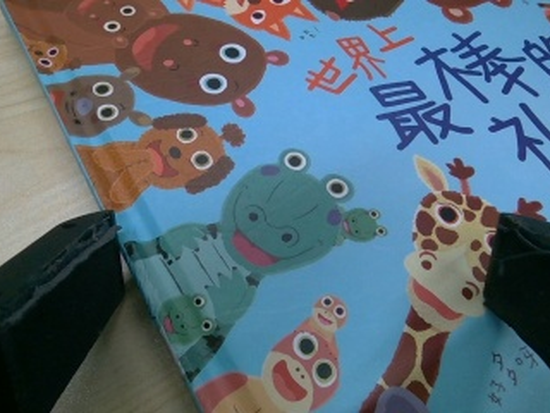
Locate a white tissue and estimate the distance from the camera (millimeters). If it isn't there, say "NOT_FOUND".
NOT_FOUND
